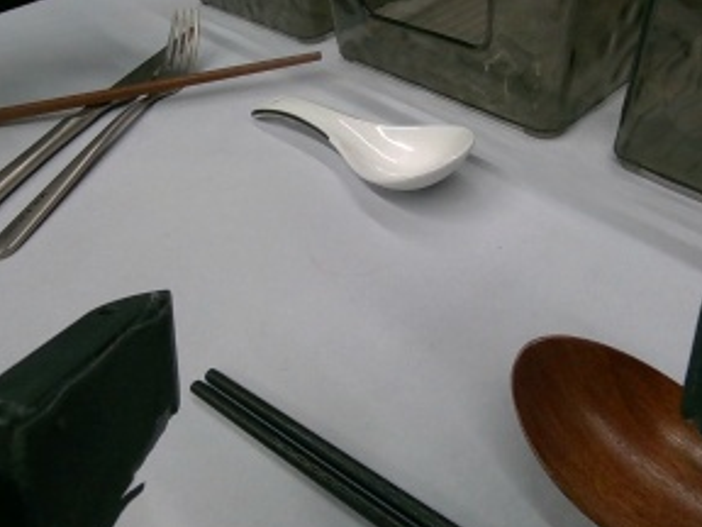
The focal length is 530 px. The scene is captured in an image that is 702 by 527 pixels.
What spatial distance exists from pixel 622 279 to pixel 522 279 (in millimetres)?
31

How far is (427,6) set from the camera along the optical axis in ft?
0.767

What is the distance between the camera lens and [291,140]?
0.258 metres

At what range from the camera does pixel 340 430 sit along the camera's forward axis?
0.487 feet

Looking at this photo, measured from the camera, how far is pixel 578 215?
7.46 inches

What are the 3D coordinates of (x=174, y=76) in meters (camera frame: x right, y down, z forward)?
(-0.107, -0.113, 0.326)

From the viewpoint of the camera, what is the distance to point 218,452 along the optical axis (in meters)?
0.151

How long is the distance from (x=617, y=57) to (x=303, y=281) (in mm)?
166

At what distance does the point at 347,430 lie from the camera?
0.486ft

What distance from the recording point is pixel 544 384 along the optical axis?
0.430ft

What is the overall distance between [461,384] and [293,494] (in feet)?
0.180

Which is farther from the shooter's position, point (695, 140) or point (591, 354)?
point (695, 140)

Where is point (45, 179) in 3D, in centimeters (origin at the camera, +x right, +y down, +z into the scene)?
(-15.3, -4.2, 27.2)

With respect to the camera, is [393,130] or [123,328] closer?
[123,328]

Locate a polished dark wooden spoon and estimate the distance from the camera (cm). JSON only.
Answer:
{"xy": [627, 452], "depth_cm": 12.2}

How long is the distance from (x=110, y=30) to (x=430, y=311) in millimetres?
368

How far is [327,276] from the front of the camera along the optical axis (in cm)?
19.0

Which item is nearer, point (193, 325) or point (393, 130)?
point (193, 325)
